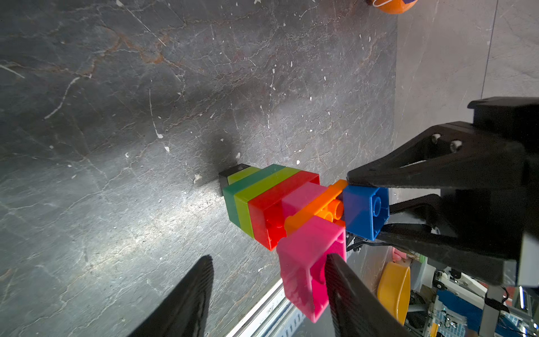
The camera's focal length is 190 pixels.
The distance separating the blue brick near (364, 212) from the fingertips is 6.9 centimetres.
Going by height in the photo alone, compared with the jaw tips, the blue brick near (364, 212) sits higher.
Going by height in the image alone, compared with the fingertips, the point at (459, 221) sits higher.
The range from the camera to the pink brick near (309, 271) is 8.2 centimetres.
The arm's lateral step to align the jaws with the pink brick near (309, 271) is 1.7 centimetres to the right.
